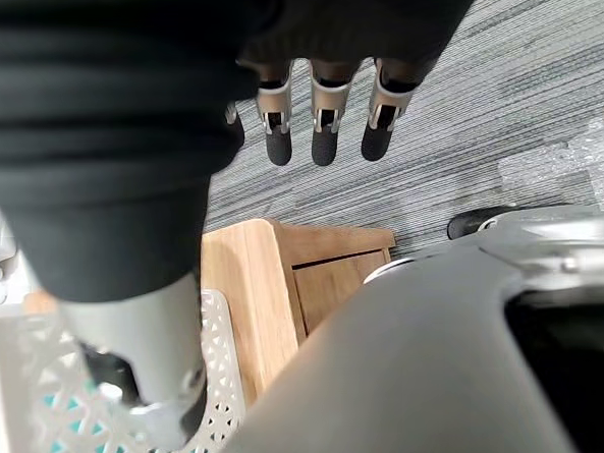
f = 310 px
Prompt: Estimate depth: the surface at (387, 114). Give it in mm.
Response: 147 millimetres.

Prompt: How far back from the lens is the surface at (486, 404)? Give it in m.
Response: 0.070 metres.

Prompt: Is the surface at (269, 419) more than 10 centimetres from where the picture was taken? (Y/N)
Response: N.

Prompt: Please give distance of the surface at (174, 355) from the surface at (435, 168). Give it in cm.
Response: 65.7 centimetres.

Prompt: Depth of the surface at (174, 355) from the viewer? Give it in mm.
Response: 70 millimetres.

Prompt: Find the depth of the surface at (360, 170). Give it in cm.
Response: 70.7 centimetres.

